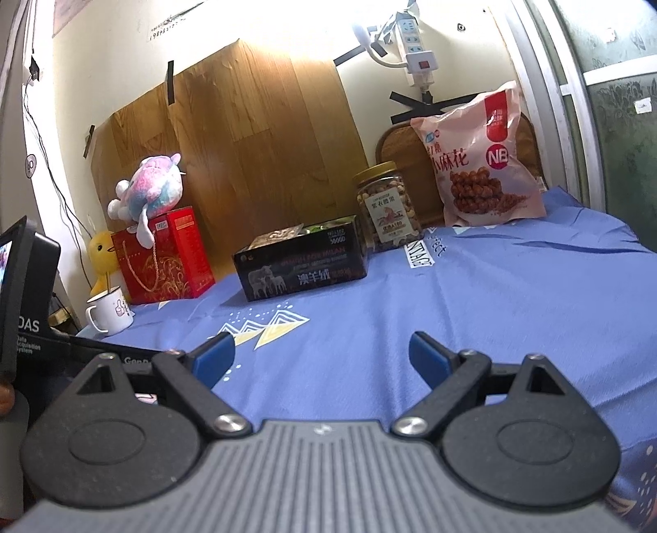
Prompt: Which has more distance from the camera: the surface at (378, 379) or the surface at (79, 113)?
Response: The surface at (79, 113) is the farther one.

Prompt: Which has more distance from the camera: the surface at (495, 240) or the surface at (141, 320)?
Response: The surface at (141, 320) is the farther one.

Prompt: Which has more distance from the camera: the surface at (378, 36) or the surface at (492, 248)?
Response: The surface at (378, 36) is the farther one.

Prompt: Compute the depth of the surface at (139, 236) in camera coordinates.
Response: About 58.0 cm from the camera.

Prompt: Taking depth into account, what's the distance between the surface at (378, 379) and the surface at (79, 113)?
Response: roughly 110.9 cm

